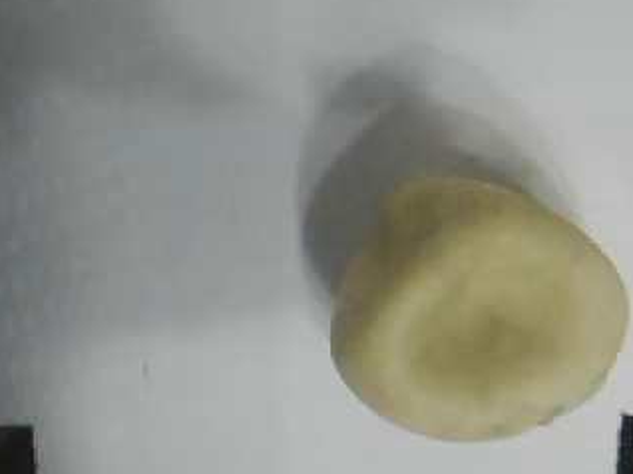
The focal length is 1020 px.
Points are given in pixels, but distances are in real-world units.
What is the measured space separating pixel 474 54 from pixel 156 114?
2.90 inches

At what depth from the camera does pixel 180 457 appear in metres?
0.247

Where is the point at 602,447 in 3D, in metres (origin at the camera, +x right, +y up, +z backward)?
(0.067, -0.049, -0.242)

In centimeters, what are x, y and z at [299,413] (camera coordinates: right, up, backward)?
(-0.4, -4.2, -24.3)

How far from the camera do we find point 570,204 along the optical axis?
231mm

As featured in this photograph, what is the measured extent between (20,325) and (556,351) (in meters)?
0.127

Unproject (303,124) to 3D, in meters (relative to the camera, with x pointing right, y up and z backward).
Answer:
(-0.003, 0.026, -0.232)

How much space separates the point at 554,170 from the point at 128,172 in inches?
3.84

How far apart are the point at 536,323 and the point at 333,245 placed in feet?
0.190

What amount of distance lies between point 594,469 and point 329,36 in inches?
4.67

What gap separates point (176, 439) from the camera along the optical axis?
246 mm

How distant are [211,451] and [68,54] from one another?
0.100m

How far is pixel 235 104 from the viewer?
23.3 centimetres

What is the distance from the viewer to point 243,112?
23.3 cm

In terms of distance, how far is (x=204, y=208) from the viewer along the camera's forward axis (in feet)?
0.777

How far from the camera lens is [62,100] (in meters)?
0.237

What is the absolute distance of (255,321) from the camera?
0.786ft

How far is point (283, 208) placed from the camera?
0.770 ft
